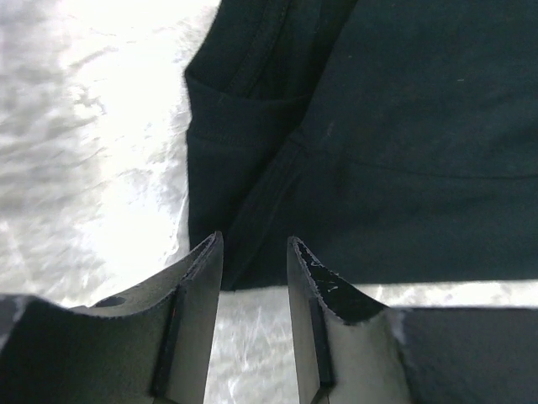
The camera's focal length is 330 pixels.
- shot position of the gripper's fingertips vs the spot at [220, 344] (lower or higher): Higher.
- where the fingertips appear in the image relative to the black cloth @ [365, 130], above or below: Below.
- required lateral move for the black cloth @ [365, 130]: Right.
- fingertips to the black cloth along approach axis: 0.05 metres.
